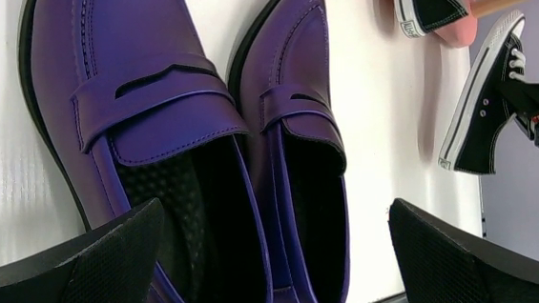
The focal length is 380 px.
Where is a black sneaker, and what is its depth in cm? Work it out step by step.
Position in the image: (484, 111)
Edges: (464, 170), (517, 10)
Apparent size = sqrt((517 - 464)^2 + (170 - 10)^2) = 169 px
True size: about 23.1 cm
Depth = focal length * true size / apparent size = 380 * 23.1 / 169 = 51.9 cm
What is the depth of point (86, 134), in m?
0.19
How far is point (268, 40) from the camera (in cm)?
31.1
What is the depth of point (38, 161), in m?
0.22
